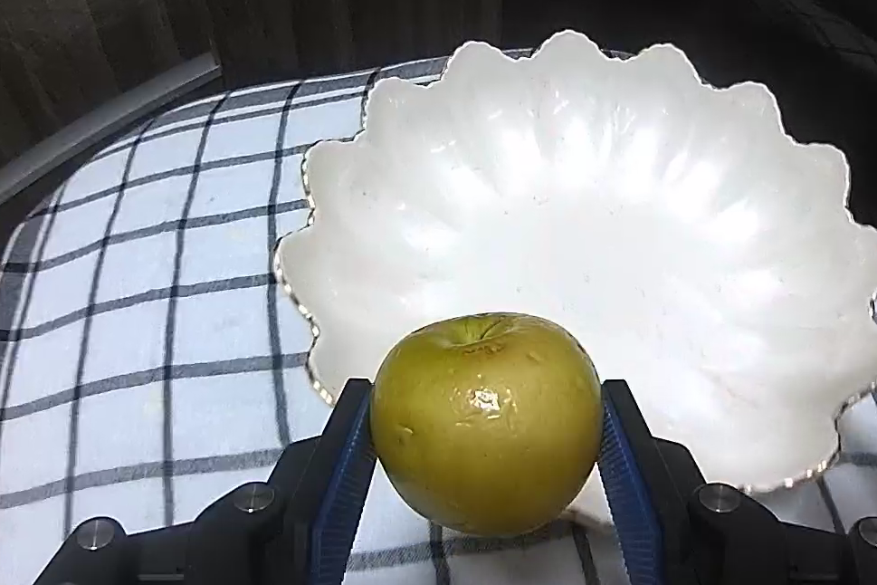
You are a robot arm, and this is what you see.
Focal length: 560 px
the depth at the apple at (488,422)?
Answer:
Somewhere near 9.0cm.
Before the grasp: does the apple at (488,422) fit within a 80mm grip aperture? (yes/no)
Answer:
yes
